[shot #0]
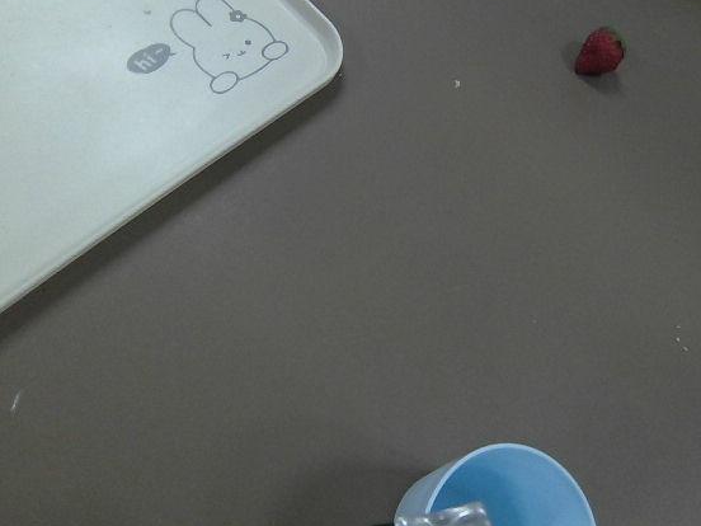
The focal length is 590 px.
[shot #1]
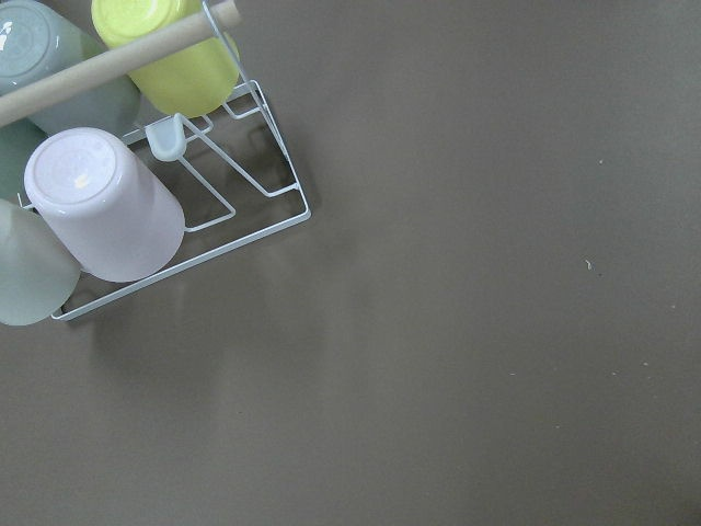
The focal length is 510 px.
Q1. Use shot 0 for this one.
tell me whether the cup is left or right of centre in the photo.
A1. right

